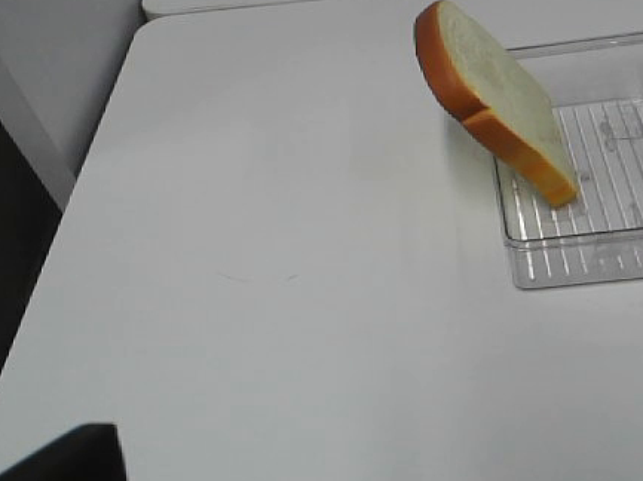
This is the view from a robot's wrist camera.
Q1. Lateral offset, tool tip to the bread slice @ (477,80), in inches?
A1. Right: 1.6 in

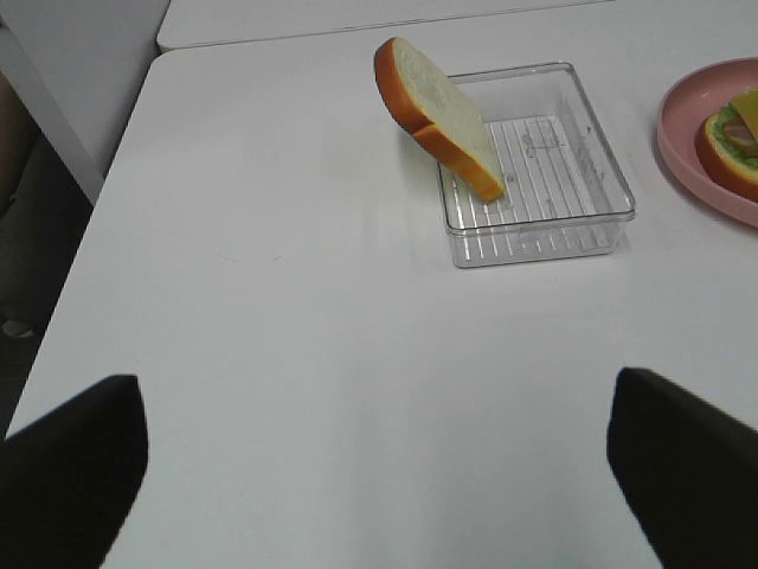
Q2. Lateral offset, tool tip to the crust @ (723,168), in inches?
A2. Right: 10.8 in

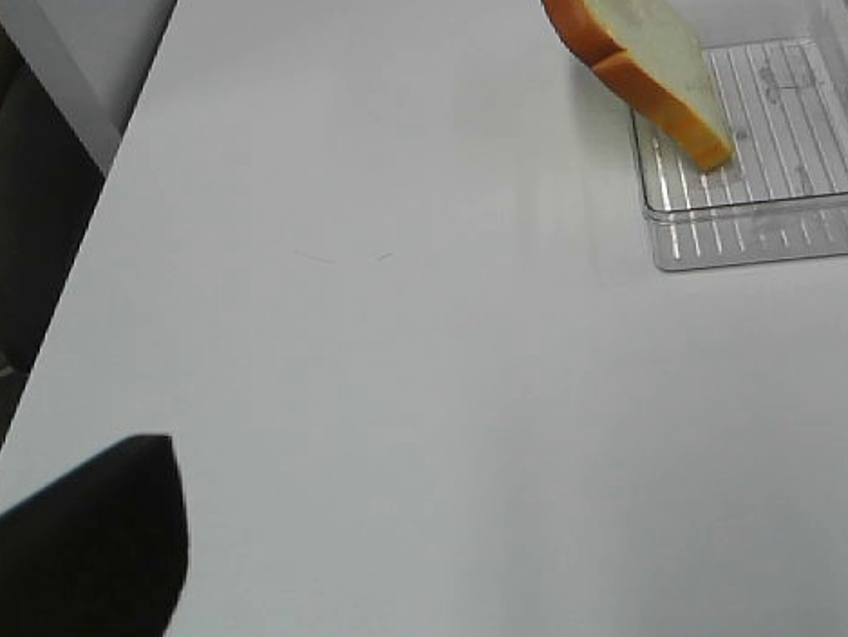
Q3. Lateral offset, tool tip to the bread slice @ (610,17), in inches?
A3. Right: 1.6 in

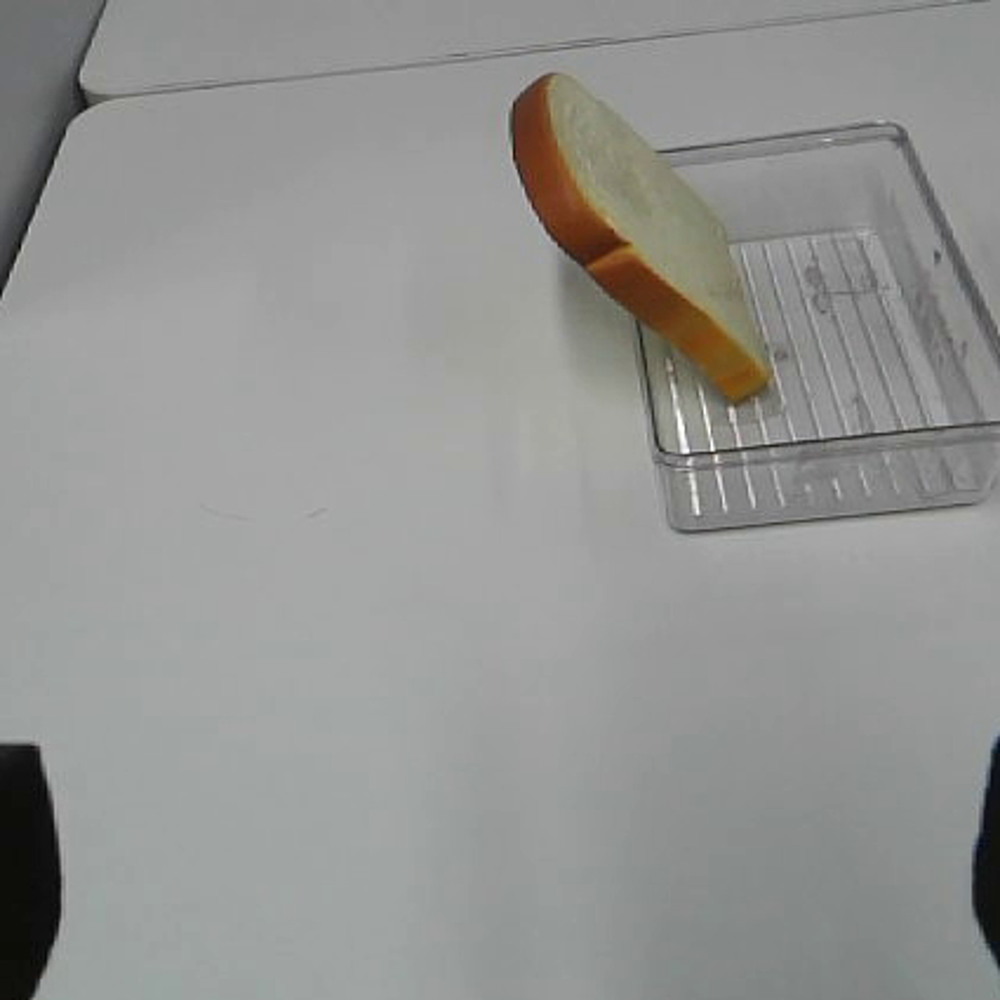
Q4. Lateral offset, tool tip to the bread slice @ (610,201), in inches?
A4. Right: 1.6 in

